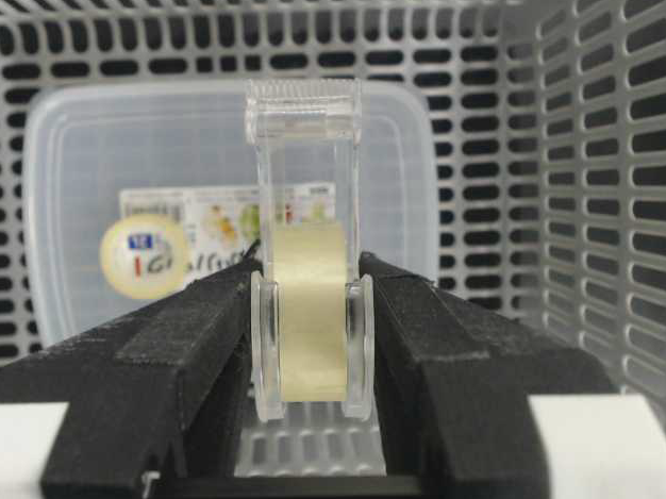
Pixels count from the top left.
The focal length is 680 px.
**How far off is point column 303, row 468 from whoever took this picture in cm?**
36.4

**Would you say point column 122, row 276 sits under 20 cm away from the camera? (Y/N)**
N

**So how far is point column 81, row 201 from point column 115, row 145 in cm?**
3.4

